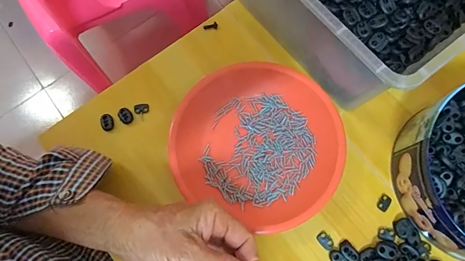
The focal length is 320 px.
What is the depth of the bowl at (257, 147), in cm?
37.5
